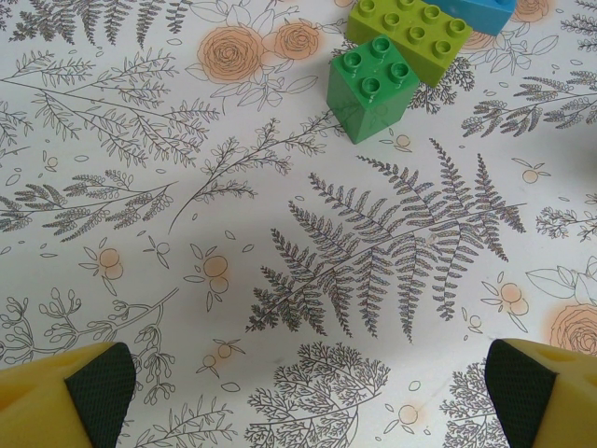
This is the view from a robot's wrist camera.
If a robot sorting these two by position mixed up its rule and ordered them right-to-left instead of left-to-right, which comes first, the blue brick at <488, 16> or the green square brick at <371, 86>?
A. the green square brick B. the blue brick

B

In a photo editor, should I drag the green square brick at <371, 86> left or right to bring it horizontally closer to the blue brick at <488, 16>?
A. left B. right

B

